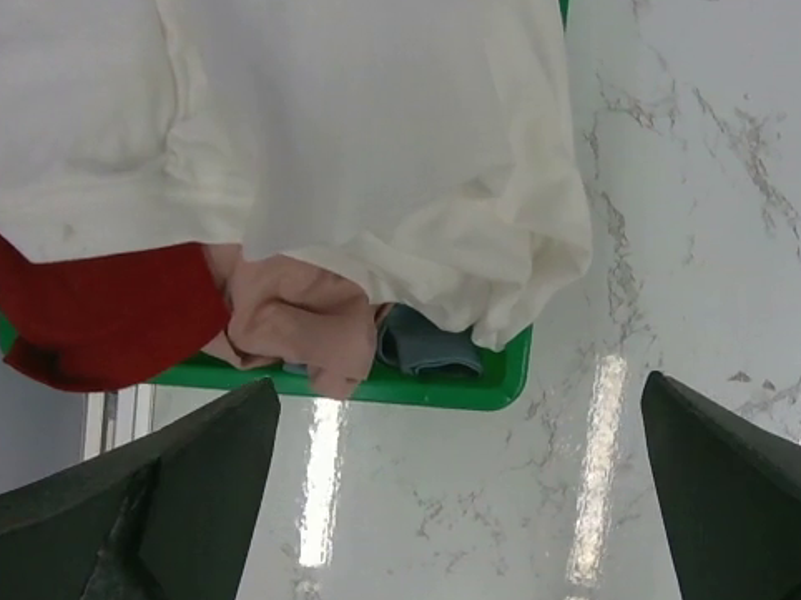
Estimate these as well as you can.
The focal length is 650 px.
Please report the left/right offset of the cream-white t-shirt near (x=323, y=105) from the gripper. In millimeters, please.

Roughly 44 mm to the left.

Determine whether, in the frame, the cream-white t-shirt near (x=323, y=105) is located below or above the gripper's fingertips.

In the frame, the cream-white t-shirt near (x=323, y=105) is above the gripper's fingertips.

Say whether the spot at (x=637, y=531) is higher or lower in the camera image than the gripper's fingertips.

In the camera image, the spot at (x=637, y=531) appears lower than the gripper's fingertips.

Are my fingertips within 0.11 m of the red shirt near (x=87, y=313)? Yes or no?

No.

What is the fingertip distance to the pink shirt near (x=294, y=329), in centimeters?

Estimated at 16.5 cm.

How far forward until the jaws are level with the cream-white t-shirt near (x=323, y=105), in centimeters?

It's 10.8 cm.

